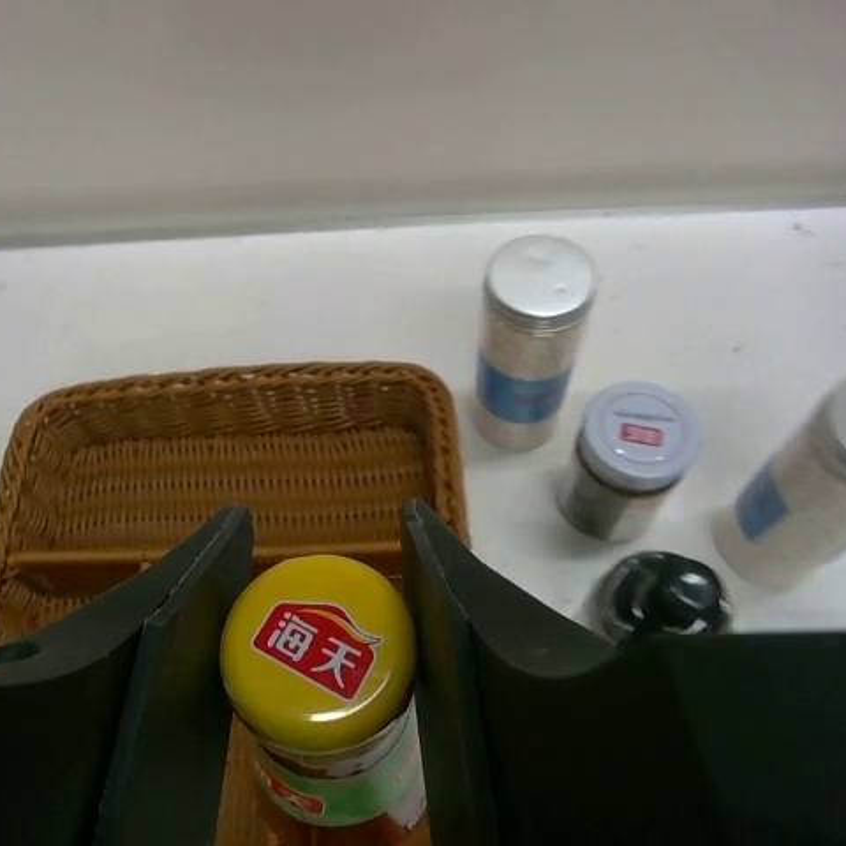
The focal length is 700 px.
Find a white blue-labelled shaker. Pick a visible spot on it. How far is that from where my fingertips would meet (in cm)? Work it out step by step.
Where the fingertips would meet: pixel (325, 519), depth ~ 14.9 cm
White blue-labelled shaker: pixel (529, 342), depth ~ 37.7 cm
Forward = object depth - fingertip depth = 37.7 - 14.9 = 22.8 cm
Right of the fingertips ~ 10.4 cm
Down from the fingertips ~ -6.6 cm
Straight-line distance = sqrt(forward**2 + right**2 + down**2) = sqrt(22.8**2 + 10.4**2 + (-6.6)**2) = 25.9 cm
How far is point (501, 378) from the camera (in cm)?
41.7
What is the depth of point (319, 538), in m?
0.457
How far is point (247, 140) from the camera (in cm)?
57.6
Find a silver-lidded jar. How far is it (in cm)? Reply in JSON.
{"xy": [628, 459], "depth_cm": 36.9}
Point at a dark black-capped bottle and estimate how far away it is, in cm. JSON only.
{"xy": [660, 596], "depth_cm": 30.3}
